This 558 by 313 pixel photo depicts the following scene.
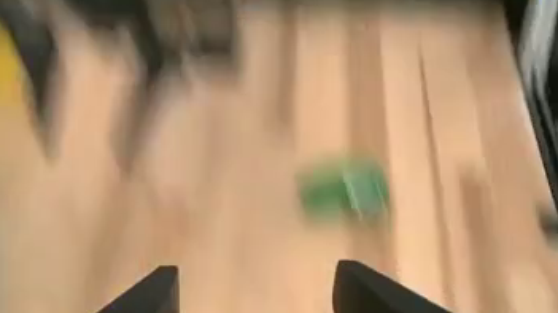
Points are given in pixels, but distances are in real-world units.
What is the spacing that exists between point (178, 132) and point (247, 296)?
182mm

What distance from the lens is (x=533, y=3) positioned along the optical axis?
575 mm

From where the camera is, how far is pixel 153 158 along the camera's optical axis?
0.480m

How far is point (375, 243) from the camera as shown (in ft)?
1.458

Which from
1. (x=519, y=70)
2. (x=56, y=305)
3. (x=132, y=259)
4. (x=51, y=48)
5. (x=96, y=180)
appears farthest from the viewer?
(x=519, y=70)

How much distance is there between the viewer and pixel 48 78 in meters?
0.314

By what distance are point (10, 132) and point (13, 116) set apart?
0.067 feet

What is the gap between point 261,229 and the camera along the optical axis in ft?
1.453

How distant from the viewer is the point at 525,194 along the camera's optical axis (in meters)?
0.491

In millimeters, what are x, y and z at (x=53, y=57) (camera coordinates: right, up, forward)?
(-143, 63, 315)

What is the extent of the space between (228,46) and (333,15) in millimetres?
328

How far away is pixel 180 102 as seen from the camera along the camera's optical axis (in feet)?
1.724

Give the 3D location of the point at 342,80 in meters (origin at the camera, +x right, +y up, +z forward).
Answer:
(0.064, 0.080, 0.564)

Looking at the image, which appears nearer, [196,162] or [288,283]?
[288,283]

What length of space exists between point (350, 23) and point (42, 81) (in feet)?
1.308

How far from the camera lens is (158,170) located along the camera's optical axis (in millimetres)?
471

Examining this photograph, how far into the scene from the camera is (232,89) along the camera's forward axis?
0.543 m

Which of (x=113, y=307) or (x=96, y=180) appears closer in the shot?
(x=113, y=307)

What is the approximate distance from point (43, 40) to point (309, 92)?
11.66 inches

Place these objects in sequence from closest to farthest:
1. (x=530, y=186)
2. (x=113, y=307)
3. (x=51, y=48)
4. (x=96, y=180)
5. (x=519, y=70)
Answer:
(x=113, y=307) → (x=51, y=48) → (x=96, y=180) → (x=530, y=186) → (x=519, y=70)

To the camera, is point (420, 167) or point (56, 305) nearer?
point (56, 305)

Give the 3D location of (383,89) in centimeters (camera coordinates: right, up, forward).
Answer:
(10.6, 6.8, 56.0)

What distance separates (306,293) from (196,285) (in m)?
0.088
